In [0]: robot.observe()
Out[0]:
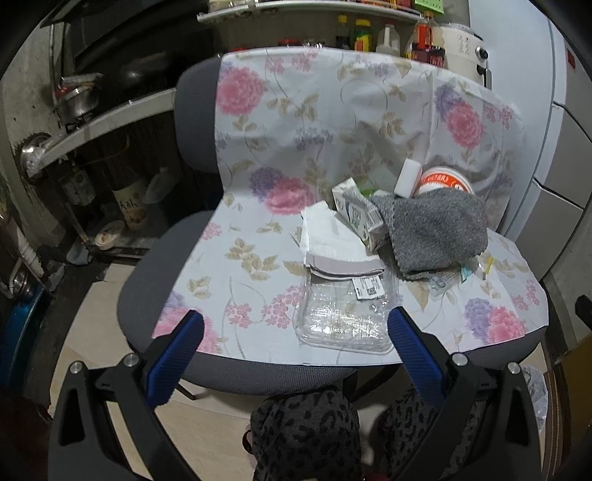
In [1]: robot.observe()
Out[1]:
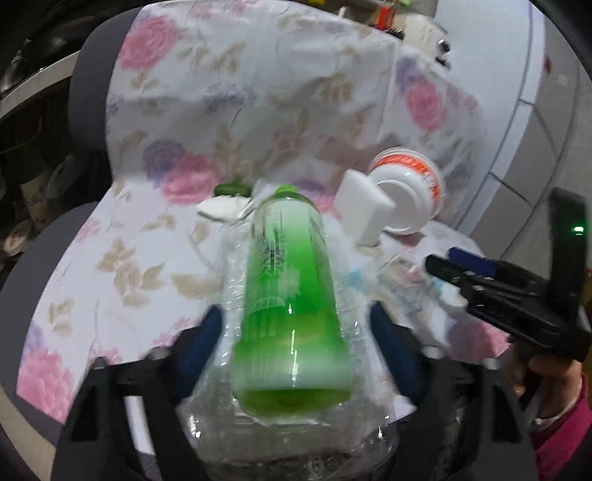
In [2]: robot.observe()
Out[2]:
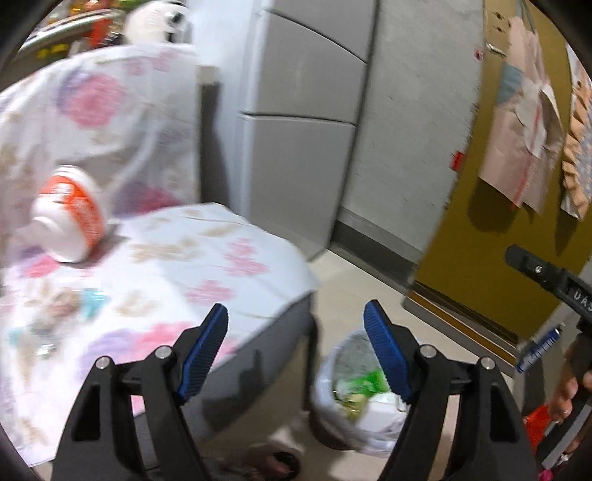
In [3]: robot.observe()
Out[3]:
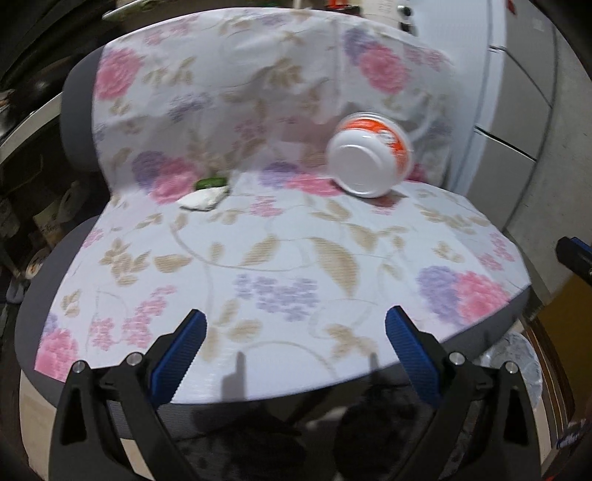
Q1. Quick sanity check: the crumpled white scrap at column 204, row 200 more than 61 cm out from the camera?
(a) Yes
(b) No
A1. b

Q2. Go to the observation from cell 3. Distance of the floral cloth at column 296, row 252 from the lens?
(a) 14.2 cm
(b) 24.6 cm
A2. b

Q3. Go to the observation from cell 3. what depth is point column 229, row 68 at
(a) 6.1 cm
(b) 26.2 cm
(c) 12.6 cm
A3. b

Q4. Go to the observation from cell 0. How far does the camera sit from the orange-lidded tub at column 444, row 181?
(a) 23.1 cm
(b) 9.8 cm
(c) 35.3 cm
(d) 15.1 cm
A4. c

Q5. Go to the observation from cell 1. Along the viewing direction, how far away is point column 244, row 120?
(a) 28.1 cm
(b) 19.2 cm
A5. a

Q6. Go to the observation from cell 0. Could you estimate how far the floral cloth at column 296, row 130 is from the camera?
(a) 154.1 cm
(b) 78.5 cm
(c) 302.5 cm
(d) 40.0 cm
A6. d

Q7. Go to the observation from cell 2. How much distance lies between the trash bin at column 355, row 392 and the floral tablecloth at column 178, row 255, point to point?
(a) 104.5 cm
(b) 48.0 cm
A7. b

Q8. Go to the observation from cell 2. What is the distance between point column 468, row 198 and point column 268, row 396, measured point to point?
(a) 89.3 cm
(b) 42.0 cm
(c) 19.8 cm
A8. a

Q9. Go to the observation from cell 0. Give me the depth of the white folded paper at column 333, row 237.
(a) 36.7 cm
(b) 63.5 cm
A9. a

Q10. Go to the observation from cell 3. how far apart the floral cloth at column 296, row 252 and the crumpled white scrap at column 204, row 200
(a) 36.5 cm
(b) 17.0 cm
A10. b

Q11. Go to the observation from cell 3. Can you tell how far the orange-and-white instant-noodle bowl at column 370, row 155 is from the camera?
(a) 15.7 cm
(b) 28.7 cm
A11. b

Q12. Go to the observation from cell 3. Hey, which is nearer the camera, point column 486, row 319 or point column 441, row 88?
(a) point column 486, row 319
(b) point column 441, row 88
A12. a

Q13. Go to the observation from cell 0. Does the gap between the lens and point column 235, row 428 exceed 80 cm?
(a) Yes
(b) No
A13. b

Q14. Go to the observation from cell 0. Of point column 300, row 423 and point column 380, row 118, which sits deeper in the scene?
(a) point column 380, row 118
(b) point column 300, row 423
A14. a

